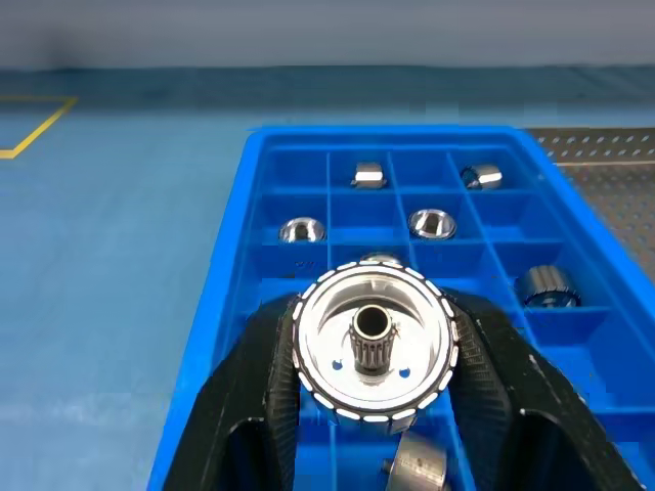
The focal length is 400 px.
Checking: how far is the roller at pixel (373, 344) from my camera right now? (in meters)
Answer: around 0.076 meters
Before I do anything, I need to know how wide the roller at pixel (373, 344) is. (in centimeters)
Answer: around 3.3 centimeters
